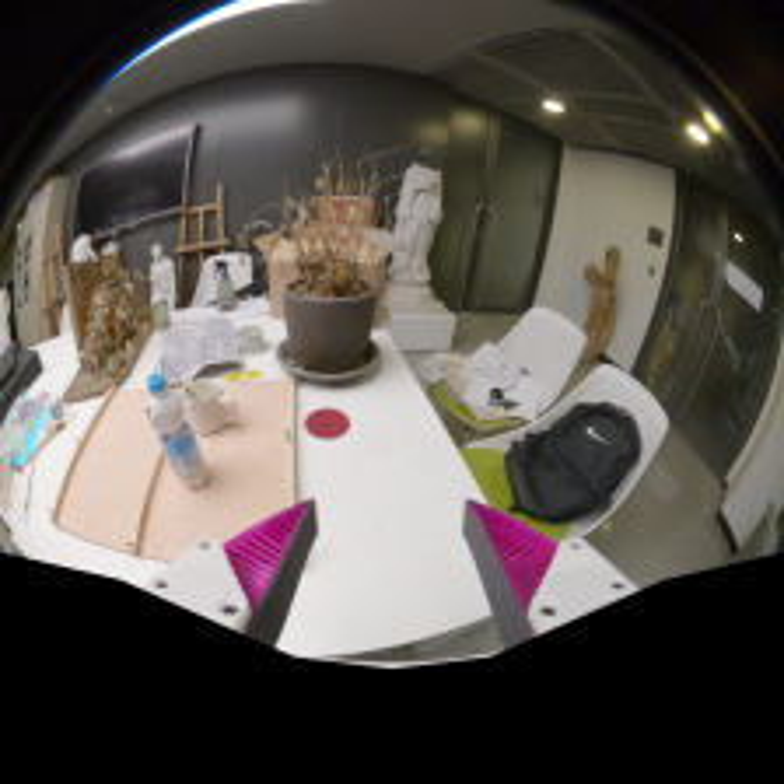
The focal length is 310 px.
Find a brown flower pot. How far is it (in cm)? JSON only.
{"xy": [323, 337], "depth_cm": 66.5}
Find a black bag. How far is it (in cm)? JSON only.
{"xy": [565, 470], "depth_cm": 80.3}
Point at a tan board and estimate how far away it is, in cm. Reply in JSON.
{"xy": [250, 453], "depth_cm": 50.9}
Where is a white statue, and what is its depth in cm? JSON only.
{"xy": [162, 271], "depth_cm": 181.6}
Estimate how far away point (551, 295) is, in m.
3.707
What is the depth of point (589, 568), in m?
0.073
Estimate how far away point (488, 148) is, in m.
2.469
